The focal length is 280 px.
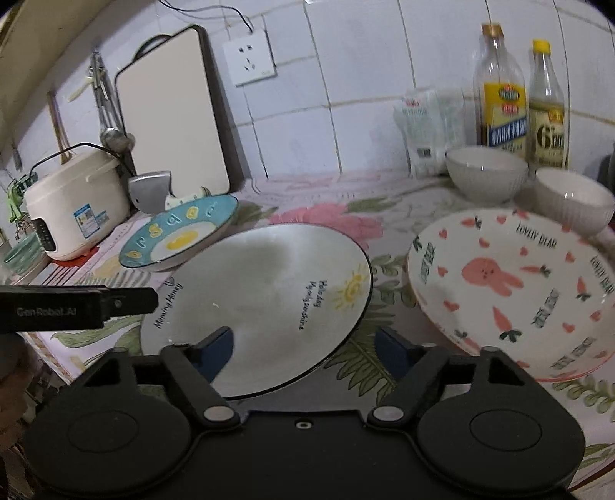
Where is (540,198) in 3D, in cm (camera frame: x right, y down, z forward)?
(27.5, -8.0, 23.9)

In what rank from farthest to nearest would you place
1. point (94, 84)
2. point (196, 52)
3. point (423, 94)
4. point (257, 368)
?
point (94, 84)
point (196, 52)
point (423, 94)
point (257, 368)

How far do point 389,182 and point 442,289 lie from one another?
0.267 m

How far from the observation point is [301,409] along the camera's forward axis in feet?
0.557

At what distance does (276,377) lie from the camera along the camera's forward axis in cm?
16.7

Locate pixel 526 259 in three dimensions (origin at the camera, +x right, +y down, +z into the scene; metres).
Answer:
(0.214, -0.007, 0.213)

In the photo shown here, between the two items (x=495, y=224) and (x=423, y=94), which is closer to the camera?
(x=495, y=224)

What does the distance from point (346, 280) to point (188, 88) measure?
487 mm

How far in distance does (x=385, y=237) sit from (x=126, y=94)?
2.118 ft

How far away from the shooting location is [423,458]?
4.3 centimetres

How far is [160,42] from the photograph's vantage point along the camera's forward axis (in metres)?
0.401

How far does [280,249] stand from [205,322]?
0.349ft

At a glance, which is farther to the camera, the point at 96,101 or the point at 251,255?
the point at 96,101

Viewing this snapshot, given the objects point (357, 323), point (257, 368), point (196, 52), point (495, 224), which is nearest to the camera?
point (357, 323)

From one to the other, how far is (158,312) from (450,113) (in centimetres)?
48.1

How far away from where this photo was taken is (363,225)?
33.7cm

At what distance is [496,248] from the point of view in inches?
9.29

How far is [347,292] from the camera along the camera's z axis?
0.753 feet

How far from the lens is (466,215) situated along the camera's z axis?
25.4 centimetres

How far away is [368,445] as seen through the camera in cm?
4.9

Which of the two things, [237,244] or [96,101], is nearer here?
[237,244]

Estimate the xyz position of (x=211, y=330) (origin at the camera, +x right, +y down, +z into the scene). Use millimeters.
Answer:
(-84, 58, 249)

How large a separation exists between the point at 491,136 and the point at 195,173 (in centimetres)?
54.5
